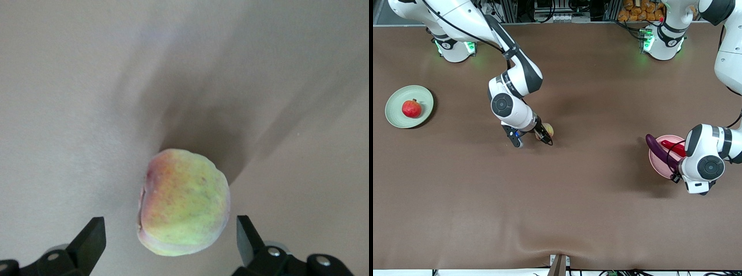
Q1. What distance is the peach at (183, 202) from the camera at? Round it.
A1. 14 centimetres

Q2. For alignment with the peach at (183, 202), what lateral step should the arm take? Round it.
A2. 1 centimetre right

